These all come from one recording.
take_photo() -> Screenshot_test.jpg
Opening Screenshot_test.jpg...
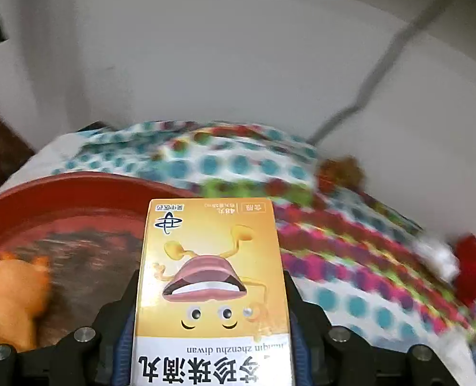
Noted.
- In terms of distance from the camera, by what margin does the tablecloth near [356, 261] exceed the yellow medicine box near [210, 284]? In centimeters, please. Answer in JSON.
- {"value_cm": 20.1}
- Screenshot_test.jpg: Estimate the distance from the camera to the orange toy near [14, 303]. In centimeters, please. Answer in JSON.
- {"value_cm": 14.5}
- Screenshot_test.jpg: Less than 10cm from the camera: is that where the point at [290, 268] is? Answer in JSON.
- {"value": false}
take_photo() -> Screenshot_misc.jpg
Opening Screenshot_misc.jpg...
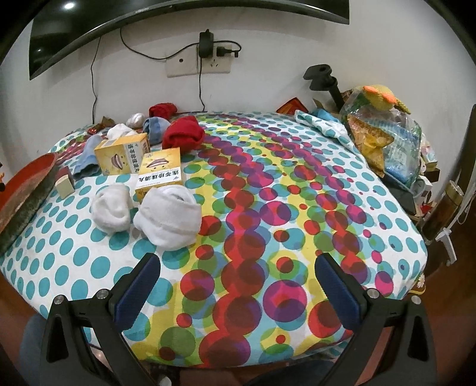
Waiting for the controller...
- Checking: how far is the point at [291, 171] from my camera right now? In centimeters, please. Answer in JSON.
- {"value_cm": 24.3}
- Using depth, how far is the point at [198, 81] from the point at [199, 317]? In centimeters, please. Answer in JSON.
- {"value_cm": 50.7}
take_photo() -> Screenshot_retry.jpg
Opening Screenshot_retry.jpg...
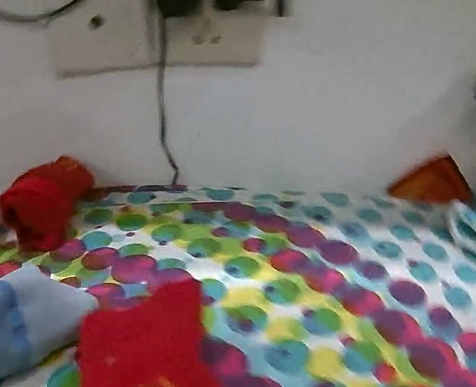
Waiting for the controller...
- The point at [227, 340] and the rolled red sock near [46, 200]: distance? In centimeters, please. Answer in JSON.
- {"value_cm": 16.8}
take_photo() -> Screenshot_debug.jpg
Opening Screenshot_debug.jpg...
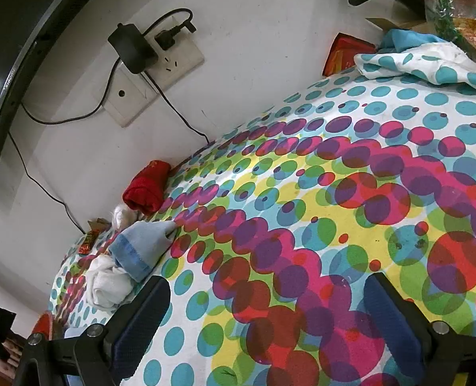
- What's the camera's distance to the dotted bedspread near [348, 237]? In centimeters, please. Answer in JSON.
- {"value_cm": 13.5}
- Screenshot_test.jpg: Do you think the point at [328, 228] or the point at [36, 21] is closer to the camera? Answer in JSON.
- {"value": "point at [328, 228]"}
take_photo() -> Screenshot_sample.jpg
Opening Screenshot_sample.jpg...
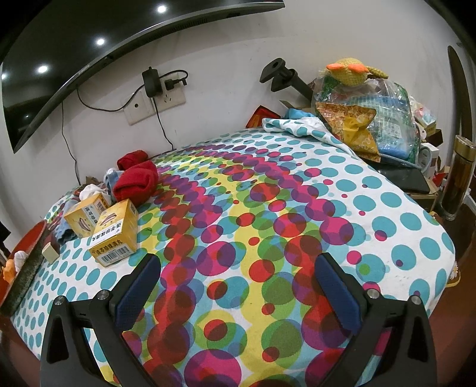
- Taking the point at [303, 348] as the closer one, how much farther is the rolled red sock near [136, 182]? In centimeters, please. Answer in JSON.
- {"value_cm": 14.7}
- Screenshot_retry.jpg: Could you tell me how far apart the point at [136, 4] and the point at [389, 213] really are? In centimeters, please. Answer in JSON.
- {"value_cm": 27.6}
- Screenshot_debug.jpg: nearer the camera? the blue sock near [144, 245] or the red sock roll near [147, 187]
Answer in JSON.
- {"value": "blue sock"}
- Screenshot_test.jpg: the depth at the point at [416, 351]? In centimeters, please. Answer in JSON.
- {"value_cm": 6.5}
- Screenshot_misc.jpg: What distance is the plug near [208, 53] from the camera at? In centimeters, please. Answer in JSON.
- {"value_cm": 32.0}
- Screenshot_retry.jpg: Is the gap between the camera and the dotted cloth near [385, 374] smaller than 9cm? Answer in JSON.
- {"value": false}
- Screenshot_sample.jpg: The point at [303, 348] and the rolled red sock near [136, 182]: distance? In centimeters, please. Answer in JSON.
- {"value_cm": 25.1}
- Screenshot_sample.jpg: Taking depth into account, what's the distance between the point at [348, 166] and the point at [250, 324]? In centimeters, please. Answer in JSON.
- {"value_cm": 21.2}
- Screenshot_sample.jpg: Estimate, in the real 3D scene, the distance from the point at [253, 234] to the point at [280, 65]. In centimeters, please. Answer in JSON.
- {"value_cm": 35.8}
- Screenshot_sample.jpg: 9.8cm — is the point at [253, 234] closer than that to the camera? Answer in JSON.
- {"value": false}
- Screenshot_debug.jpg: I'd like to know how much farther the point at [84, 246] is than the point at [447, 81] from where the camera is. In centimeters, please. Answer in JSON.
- {"value_cm": 30.9}
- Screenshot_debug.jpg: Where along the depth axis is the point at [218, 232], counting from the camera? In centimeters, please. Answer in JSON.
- {"value_cm": 22.0}
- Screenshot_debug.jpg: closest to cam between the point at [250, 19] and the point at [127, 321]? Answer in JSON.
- {"value": "point at [127, 321]"}
